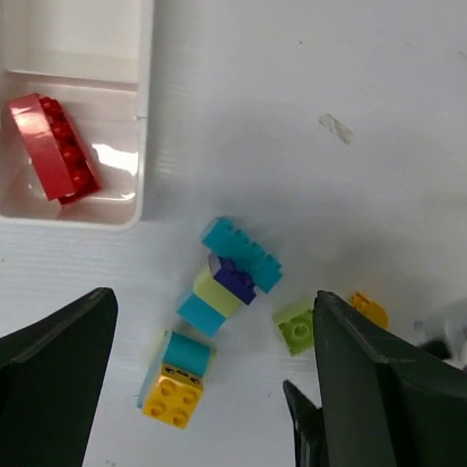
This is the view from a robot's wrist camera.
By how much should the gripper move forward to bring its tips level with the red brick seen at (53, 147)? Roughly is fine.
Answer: 0.14 meters
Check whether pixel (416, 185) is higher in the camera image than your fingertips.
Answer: yes
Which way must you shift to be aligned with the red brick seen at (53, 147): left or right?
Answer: left
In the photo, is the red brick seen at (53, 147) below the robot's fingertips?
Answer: no
